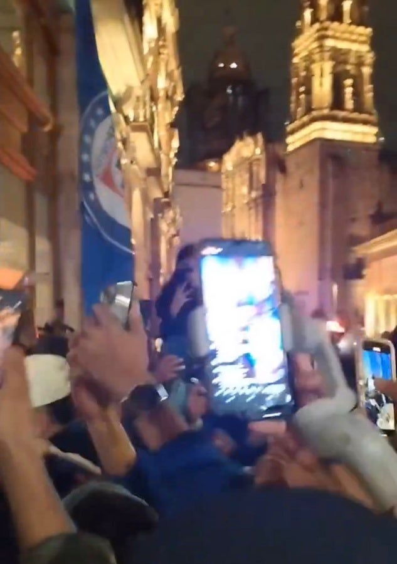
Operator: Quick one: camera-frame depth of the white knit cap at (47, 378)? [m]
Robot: 4.73 m
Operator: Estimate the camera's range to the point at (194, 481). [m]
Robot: 4.72 m
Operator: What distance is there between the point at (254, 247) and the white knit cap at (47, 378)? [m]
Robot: 1.17 m
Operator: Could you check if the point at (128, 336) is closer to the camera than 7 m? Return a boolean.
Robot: true
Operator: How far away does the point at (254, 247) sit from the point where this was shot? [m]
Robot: 5.40 m
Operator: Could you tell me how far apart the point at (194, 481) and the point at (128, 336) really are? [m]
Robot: 0.62 m
